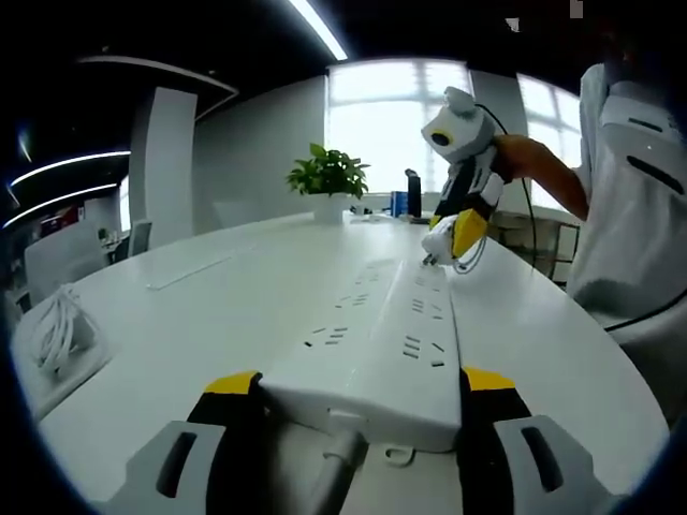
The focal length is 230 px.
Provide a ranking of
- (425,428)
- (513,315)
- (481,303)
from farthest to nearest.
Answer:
(481,303)
(513,315)
(425,428)

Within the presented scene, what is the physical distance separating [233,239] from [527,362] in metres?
0.709

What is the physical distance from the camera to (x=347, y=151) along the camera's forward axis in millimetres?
2395

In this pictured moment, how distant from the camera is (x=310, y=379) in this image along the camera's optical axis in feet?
0.260

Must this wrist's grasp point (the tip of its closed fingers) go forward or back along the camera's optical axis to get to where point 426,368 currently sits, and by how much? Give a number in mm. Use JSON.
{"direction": "back", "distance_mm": 36}

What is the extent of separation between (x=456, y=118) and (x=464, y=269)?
204mm

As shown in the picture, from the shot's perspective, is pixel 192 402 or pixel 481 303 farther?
pixel 481 303

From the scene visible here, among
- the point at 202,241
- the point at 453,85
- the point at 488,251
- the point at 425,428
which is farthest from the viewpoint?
the point at 453,85

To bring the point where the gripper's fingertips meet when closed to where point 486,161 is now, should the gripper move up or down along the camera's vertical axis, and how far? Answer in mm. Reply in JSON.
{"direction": "up", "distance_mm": 169}

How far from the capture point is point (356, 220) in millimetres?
1015

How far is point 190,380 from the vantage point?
99 mm

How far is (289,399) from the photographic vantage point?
77 mm

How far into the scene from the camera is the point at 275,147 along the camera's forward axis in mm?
2432

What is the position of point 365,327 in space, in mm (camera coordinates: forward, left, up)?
(117, -6, -32)

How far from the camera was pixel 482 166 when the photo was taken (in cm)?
20.8

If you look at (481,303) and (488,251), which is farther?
(488,251)

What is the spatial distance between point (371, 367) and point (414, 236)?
52.9 cm

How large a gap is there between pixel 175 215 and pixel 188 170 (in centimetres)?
66.7

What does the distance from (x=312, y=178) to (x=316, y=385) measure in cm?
99.7

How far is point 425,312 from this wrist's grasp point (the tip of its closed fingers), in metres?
0.056

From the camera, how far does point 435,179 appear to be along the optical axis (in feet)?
7.487

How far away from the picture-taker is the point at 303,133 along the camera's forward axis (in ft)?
7.632

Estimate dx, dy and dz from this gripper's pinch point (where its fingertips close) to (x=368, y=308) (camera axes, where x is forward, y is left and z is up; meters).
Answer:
(0.020, -0.012, 0.025)

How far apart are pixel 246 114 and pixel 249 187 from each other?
1.095 m

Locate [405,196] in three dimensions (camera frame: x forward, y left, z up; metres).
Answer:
(1.103, -0.263, 0.362)

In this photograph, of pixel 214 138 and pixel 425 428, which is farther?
pixel 214 138

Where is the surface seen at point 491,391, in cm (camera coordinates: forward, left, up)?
(7.2, -5.7, -5.1)
